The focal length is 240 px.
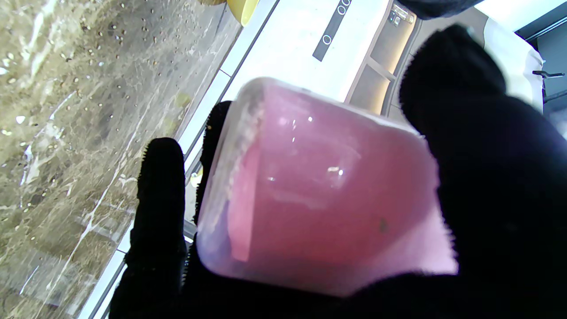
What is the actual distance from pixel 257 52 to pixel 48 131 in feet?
1.896

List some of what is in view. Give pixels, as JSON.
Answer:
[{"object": "translucent pink wall", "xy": [319, 194]}]

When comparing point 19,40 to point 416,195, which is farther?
point 19,40

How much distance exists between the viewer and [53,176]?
18.6 centimetres

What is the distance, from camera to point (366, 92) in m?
0.765

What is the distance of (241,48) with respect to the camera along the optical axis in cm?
64.5

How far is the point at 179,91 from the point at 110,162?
6.08 inches

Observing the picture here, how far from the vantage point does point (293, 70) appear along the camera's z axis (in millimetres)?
687

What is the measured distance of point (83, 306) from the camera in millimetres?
430

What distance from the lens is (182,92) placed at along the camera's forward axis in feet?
1.277

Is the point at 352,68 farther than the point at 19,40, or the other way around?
the point at 352,68

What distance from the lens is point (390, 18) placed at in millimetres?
821

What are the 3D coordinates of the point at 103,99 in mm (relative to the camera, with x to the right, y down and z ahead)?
(-144, -50, 202)

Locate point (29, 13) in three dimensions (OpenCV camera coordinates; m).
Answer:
(-0.118, -0.069, 0.113)

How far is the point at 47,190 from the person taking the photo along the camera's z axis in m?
0.187

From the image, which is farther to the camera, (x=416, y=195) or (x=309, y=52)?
(x=309, y=52)

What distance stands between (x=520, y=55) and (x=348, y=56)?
2.415 ft

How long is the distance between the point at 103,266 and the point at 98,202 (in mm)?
225
